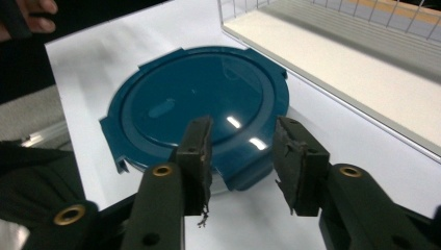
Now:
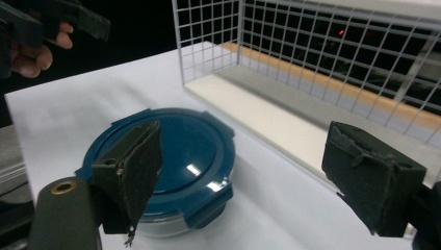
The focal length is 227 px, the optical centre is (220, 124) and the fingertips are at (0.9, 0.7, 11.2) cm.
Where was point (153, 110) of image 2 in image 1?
[186, 50]
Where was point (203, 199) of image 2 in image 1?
[246, 157]
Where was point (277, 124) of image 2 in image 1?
[339, 65]
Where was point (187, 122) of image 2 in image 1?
[227, 63]
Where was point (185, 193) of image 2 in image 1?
[224, 148]
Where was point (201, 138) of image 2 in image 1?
[244, 83]
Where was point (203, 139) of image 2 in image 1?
[247, 84]
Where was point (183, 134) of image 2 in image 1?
[222, 77]
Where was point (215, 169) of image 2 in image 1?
[263, 119]
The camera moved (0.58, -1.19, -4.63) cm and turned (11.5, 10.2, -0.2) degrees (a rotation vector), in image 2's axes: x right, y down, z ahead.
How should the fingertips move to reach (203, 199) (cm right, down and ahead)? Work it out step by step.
In image 1: (246, 157)
Lens distortion: small
With the camera's turn undone = (246, 157) rotated by (-11.5, -10.2, 0.2) degrees = (205, 205)
Disparity in y = 205 - 199 = 6 px, too small to triangulate
Depth ~ 18.0 cm
Right of the camera = (x - centre x) * depth / focal length = (203 - 220) * 18.0 / 227 = -1.3 cm
Down from the camera = (y - centre y) * depth / focal length = (199 - 124) * 18.0 / 227 = 5.9 cm
From the fingertips = (right, down, depth) - fingertips = (-1.3, 5.9, 18.0) - (0.9, 0.7, 11.2) = (-2.2, 5.2, 6.8) cm
Between the fingers? no
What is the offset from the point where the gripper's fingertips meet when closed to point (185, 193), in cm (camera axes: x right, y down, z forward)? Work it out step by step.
In image 1: (224, 148)
Lens distortion: small
With the camera's turn undone = (224, 148) rotated by (-11.5, -10.2, 0.2) degrees = (182, 196)
Disparity in x = 182 - 185 = -3 px, too small to triangulate
Depth ~ 18.5 cm
Right of the camera = (x - centre x) * depth / focal length = (185 - 220) * 18.5 / 227 = -2.9 cm
Down from the camera = (y - centre y) * depth / focal length = (193 - 124) * 18.5 / 227 = 5.6 cm
From the fingertips = (right, down, depth) - fingertips = (-2.9, 5.6, 18.5) - (0.9, 0.7, 11.2) = (-3.8, 4.9, 7.3) cm
Between the fingers? no
